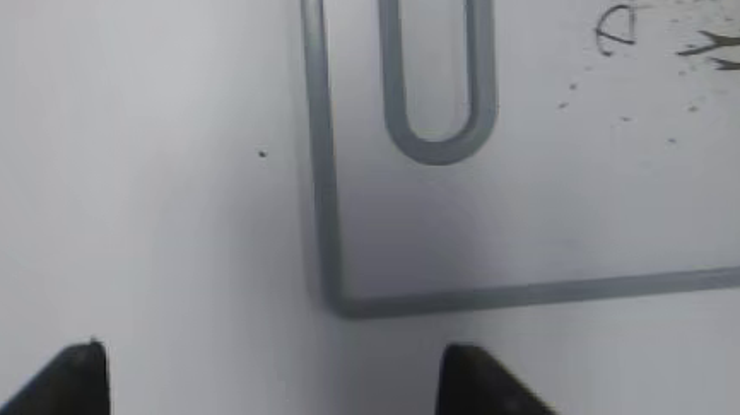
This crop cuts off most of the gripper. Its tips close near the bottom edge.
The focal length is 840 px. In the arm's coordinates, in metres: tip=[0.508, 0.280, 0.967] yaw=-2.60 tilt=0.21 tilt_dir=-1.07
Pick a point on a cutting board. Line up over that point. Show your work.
Cutting board: at (614, 183)
Where the gripper would land: (261, 192)
Error right in the picture ≈ 0.130 m
Error up in the picture ≈ 0.007 m
Picture right, in the arm's axes = (cos(yaw), sin(yaw)) = (cos(-2.60), sin(-2.60)) = (-0.857, -0.516)
Picture up, in the arm's axes = (-sin(yaw), cos(yaw)) = (0.516, -0.857)
Move = error right · picture right + error up · picture up = 0.130 · (-0.857, -0.516) + 0.007 · (0.516, -0.857) = (-0.108, -0.073) m
Goal = tip + move = (0.508, 0.280) + (-0.108, -0.073) = (0.400, 0.207) m
Length of the move = √((-0.108)² + (-0.073)²) = 0.130 m
Lined up before the move (within 0.02 m)? 0.130 ≥ 0.02, so no
